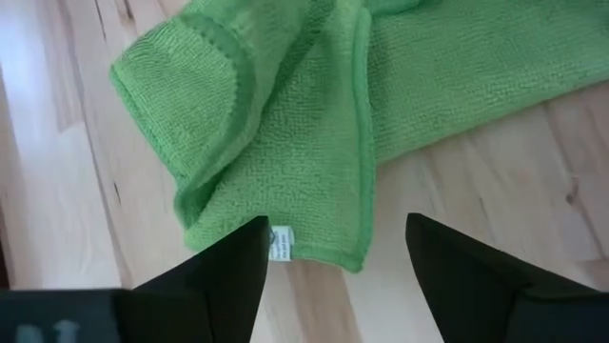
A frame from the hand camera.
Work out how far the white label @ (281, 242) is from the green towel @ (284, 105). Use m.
It comes to 0.057 meters.

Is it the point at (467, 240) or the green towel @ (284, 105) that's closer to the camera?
Looks like the point at (467, 240).

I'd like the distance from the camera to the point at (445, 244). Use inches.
The point at (445, 244) sits about 3.2 inches away.

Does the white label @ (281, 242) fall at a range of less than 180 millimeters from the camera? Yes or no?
yes

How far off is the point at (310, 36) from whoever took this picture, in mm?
Depth: 129 millimeters.

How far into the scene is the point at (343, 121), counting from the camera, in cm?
12.5 centimeters.

